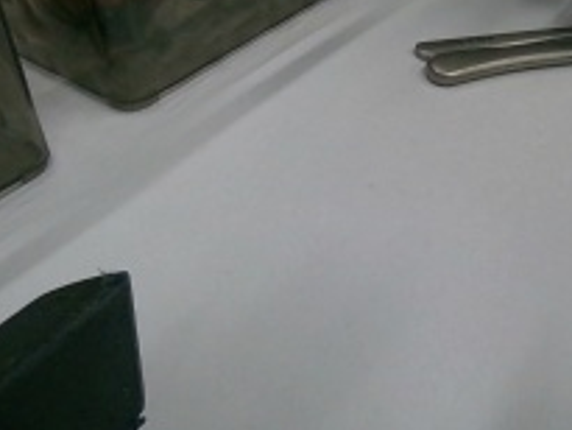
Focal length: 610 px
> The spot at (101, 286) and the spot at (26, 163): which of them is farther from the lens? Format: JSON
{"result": "spot at (26, 163)"}
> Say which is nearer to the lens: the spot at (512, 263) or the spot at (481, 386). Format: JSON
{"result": "spot at (481, 386)"}
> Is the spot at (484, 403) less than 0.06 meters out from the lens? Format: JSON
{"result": false}
